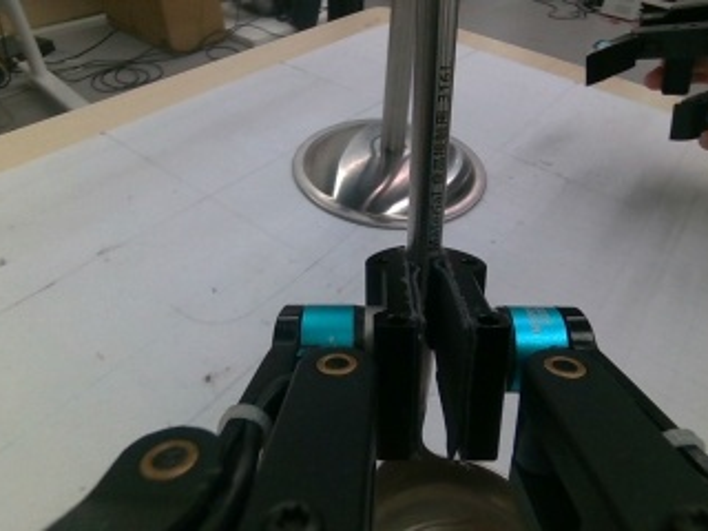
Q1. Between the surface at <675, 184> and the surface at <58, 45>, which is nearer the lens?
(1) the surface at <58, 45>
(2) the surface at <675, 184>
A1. 2

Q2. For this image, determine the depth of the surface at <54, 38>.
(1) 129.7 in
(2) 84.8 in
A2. 2

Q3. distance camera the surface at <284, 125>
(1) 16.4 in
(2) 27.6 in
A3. 1

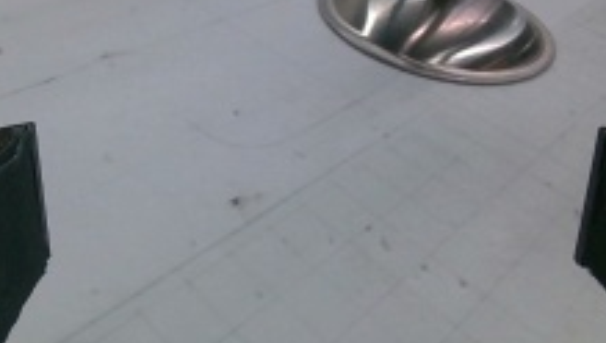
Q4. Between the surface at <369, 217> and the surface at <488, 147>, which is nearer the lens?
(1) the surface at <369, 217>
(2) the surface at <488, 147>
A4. 1

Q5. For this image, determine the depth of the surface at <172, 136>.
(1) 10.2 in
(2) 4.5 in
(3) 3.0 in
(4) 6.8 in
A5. 1

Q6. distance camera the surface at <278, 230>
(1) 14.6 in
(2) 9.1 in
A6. 2

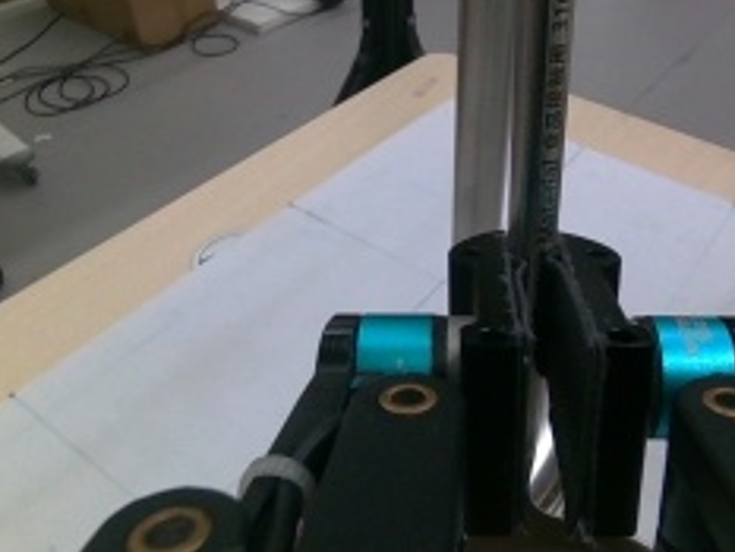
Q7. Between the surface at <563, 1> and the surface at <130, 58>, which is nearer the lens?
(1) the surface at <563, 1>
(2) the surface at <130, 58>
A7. 1

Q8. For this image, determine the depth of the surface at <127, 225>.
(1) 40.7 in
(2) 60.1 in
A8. 2

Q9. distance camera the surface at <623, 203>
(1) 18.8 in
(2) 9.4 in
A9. 1

